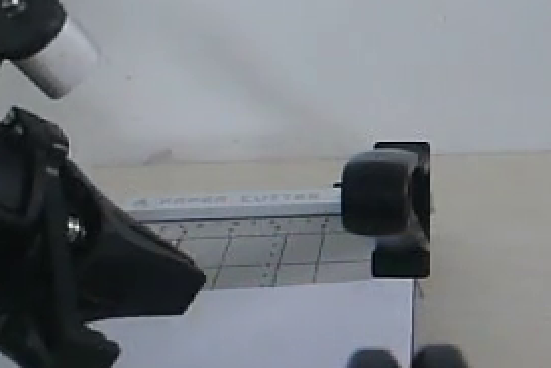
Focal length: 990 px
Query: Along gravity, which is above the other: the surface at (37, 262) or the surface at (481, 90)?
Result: surface at (37, 262)
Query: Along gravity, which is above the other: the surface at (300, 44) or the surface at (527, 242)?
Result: surface at (300, 44)
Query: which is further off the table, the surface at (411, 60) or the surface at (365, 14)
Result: surface at (365, 14)
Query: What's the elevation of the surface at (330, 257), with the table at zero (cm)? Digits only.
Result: 3.8
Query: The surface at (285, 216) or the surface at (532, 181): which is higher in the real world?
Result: surface at (285, 216)
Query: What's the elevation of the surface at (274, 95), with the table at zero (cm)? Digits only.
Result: 4.8
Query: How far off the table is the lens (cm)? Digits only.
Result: 30.0
